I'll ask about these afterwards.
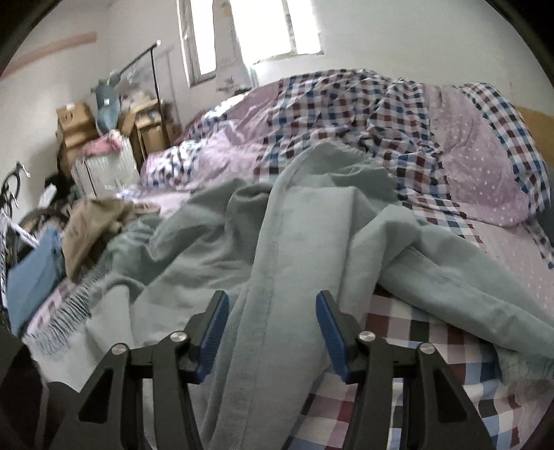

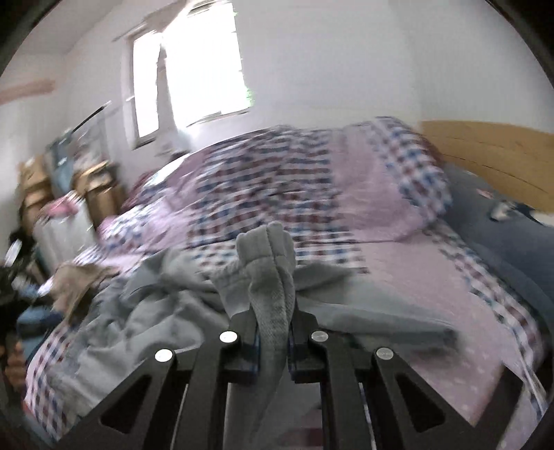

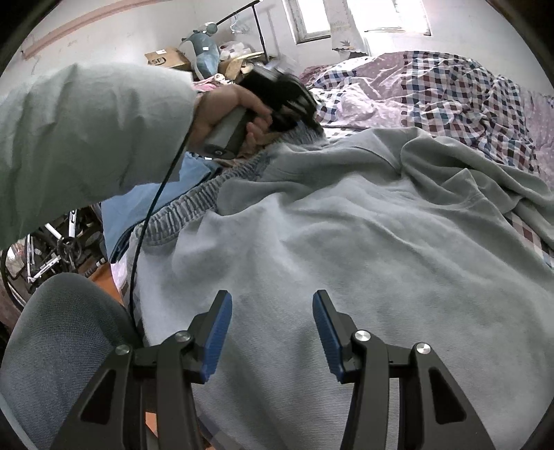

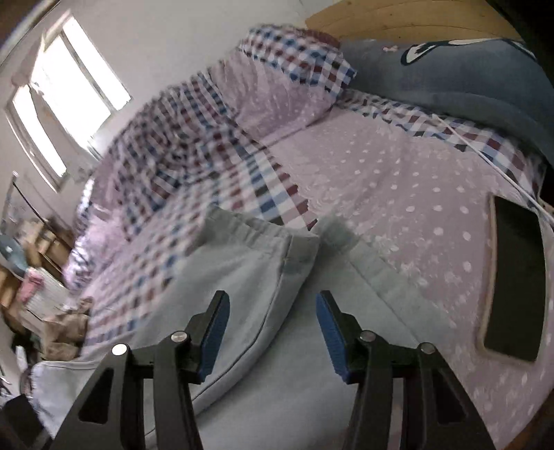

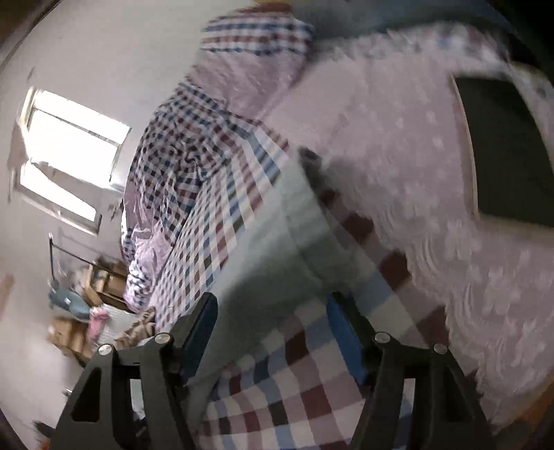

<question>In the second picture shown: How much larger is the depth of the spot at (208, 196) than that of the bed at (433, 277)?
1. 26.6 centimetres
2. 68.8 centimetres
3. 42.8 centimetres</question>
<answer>3</answer>
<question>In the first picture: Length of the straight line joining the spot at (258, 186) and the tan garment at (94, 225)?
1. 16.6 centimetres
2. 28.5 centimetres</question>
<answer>2</answer>
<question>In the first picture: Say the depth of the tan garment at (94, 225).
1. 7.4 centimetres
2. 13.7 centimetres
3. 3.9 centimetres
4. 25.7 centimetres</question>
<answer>4</answer>
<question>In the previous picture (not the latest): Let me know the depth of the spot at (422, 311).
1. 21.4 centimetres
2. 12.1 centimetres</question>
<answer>2</answer>
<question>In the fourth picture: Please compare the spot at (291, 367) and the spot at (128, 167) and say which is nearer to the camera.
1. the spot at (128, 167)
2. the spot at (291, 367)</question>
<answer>2</answer>
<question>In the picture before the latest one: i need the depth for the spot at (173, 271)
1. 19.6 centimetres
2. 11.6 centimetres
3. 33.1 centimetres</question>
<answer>3</answer>
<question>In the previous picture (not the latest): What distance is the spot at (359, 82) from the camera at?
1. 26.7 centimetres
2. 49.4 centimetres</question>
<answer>2</answer>
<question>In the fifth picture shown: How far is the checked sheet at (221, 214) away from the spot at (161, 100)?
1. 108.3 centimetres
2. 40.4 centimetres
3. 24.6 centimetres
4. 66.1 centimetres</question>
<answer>1</answer>
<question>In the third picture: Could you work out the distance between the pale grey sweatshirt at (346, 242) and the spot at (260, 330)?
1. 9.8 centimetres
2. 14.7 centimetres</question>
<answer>1</answer>
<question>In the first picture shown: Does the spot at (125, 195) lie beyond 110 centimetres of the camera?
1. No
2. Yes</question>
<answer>1</answer>
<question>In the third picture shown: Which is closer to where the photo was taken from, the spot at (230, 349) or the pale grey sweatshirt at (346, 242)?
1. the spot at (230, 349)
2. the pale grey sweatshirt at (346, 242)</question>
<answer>1</answer>
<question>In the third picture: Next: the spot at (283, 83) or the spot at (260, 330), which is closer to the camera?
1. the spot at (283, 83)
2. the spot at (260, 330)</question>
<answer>2</answer>
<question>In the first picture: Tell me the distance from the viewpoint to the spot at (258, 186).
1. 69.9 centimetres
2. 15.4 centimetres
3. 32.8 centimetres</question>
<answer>3</answer>
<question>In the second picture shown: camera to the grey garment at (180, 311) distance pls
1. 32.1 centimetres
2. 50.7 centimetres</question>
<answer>1</answer>
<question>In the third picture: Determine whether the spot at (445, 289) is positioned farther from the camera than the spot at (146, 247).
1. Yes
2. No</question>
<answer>2</answer>
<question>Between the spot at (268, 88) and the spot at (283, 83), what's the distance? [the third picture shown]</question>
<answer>2.2 centimetres</answer>
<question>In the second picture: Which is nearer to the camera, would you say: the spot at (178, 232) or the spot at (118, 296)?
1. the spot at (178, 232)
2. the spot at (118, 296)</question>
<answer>2</answer>
